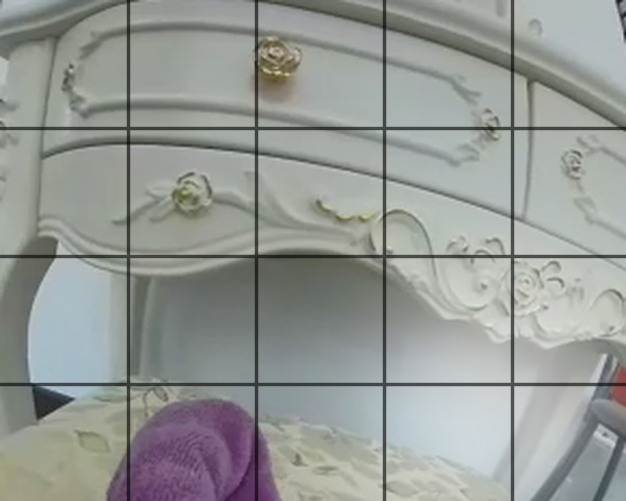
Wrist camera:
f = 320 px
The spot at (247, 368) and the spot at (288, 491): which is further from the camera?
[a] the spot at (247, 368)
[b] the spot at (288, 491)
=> [a]
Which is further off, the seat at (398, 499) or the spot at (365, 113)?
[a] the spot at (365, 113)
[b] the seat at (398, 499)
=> [a]
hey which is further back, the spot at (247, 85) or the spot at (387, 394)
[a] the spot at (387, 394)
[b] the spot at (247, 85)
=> [a]
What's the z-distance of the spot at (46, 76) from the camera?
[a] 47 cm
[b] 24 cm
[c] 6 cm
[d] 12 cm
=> [b]
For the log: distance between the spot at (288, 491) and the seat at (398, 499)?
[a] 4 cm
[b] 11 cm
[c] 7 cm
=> [c]
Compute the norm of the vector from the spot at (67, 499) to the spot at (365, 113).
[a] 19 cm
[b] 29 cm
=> [b]
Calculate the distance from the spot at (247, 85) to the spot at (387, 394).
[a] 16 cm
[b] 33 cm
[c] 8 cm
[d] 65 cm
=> [d]
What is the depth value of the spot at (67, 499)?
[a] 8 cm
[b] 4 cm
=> [a]
